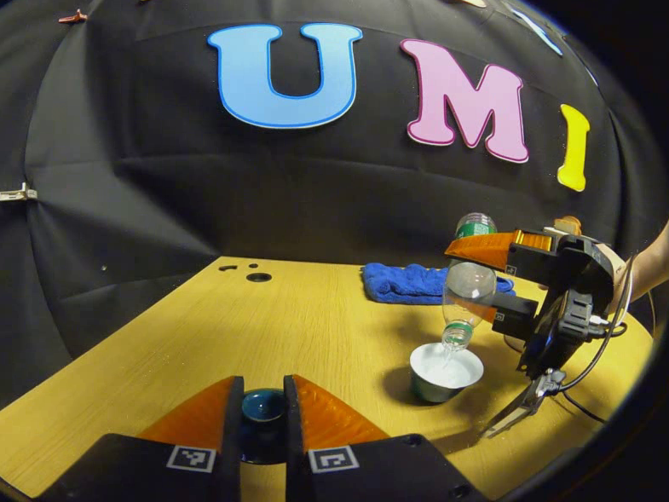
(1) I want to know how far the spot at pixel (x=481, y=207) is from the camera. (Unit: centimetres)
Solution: 62.3 cm
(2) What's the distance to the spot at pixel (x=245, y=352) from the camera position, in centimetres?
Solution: 30.8 cm
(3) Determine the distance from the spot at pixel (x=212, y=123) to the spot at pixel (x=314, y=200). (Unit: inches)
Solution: 12.1 in
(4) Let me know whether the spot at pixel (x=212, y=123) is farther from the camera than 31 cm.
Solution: yes
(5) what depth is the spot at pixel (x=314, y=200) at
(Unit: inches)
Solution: 24.4 in
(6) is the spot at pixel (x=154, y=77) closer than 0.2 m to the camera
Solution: no
